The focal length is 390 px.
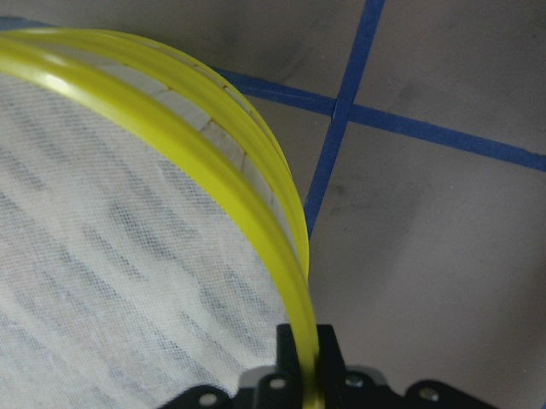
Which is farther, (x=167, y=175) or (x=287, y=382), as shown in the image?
(x=167, y=175)

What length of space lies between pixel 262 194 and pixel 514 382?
0.973ft

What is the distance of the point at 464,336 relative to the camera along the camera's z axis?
0.287 meters

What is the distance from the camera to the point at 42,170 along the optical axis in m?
0.159

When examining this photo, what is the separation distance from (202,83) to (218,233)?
6.2 cm

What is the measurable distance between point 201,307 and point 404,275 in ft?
0.487

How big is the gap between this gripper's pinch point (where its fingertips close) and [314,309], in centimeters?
11.5

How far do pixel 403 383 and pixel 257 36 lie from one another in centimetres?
26.6

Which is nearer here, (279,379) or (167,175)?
(279,379)

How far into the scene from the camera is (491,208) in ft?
0.824

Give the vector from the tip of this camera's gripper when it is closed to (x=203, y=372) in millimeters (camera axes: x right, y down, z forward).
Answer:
(-46, 22, 28)

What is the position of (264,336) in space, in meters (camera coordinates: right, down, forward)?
(-0.006, 0.060, 0.175)

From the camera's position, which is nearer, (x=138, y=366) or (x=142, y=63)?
(x=142, y=63)

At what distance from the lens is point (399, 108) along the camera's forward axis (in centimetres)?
22.7

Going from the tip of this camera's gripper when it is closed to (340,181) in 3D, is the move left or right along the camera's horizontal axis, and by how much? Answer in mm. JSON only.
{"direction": "right", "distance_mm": 27}

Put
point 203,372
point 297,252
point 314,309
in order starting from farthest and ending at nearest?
point 314,309 > point 203,372 > point 297,252

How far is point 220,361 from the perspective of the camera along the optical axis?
0.185 metres

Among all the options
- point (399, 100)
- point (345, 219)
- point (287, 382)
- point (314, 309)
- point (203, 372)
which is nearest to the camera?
point (287, 382)

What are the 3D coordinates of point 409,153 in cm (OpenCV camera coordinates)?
(7.9, -2.9, 23.6)

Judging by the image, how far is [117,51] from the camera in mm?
127

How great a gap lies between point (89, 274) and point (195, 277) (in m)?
0.049

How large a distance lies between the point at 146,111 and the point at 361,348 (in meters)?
0.243

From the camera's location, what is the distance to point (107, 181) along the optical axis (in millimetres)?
161

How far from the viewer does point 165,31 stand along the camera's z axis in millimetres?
207

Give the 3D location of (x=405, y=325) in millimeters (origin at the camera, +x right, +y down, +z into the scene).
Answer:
(91, 89, 281)

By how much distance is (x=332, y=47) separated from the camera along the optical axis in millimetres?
213

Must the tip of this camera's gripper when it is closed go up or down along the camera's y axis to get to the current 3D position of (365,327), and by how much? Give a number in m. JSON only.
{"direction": "down", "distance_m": 0.030}
